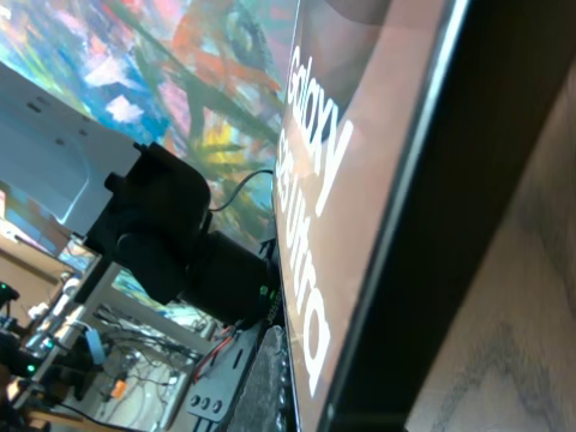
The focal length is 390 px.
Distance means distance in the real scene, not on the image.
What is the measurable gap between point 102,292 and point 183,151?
0.558 metres

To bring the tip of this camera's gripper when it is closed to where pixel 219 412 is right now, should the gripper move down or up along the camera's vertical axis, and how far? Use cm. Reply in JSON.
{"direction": "down", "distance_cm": 10.4}

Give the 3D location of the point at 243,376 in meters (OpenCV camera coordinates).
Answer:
(-0.032, 0.115, 0.280)

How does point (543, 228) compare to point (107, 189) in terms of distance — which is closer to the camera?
point (543, 228)

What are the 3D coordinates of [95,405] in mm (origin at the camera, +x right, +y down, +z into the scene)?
(-1683, 1654, 3399)

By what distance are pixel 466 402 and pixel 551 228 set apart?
0.095 meters

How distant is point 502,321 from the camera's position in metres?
0.184

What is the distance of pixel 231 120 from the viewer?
1.069m

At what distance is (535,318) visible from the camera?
0.173 meters

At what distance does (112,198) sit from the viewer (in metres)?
0.253

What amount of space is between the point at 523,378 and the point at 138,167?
0.840 feet

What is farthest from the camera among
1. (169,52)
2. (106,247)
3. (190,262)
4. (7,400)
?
(7,400)

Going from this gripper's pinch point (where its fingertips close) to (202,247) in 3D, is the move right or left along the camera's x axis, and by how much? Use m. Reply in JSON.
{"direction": "left", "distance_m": 0.066}

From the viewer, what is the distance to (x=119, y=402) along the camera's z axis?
3.039 metres

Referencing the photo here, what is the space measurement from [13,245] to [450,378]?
4018 mm

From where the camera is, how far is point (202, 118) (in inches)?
43.69

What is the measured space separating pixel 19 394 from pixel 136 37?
1.058m

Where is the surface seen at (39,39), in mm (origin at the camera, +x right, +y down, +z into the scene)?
(-706, -503, 1098)

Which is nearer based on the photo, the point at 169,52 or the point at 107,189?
the point at 107,189

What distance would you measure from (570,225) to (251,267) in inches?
8.42

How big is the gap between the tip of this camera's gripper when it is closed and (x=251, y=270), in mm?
221

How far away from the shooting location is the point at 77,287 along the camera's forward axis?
1.303m

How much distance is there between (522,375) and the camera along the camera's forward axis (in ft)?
0.537

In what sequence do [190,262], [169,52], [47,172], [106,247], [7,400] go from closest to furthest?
[47,172]
[106,247]
[190,262]
[169,52]
[7,400]

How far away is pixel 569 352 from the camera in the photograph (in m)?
0.155

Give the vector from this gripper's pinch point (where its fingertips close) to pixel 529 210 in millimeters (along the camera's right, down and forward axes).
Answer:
(130, -37, 113)

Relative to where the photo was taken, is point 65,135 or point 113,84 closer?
point 65,135
